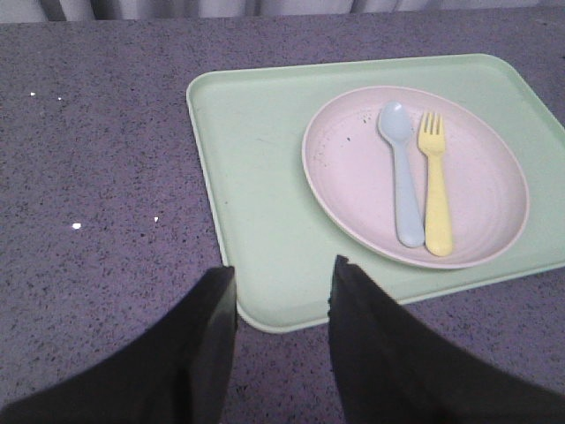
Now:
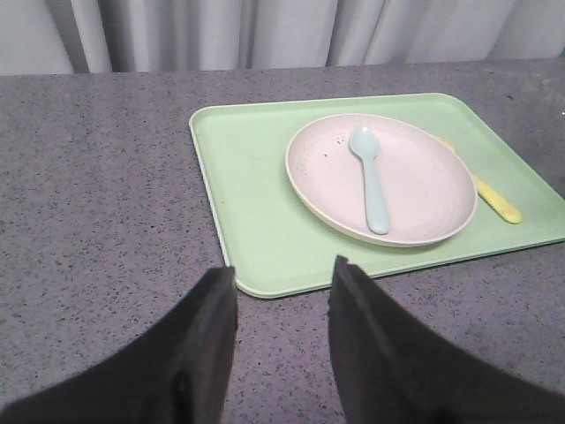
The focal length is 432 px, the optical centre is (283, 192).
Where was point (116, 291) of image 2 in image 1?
[99, 321]
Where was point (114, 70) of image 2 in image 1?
[95, 16]
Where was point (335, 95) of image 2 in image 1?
[361, 54]
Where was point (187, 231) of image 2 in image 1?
[184, 241]
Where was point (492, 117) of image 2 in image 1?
[543, 85]
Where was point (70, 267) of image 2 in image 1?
[44, 290]
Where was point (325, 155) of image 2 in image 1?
[348, 139]
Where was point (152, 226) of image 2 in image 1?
[142, 234]
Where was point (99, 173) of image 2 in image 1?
[78, 161]
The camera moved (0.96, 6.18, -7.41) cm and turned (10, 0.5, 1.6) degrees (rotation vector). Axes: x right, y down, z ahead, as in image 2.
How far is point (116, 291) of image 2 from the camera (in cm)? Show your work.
Same point in image 1: (99, 321)
Lens distortion: small
Without the rotation = (99, 321) rotated by (-10, -0.5, -1.6) degrees = (86, 415)
Disparity in y = 415 − 291 = 124 px
Pixels from centre = 415 − 192 = 223 px
Depth = (focal length × move down − pixels from centre × move ahead) ÷ disparity = (432 × 6.18 − 223 × (-7.41)) ÷ 124 = (2669.76 − (-1652.43)) ÷ 124 = 4322.19 ÷ 124 = 34.9 cm
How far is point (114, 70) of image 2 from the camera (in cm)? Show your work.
Same point in image 1: (95, 16)
Lens distortion: small
Without the rotation = (95, 16) rotated by (-10, -0.5, -1.6) degrees = (97, 103)
Disparity in y = 103 − 70 = 33 px
Pixels from centre = 103 − 192 = -89 px
Depth = (focal length × move down − pixels from centre × move ahead) ÷ disparity = (432 × 6.18 − (-89) × (-7.41)) ÷ 33 = (2669.76 − 659.49) ÷ 33 = 2010.27 ÷ 33 = 60.9 cm
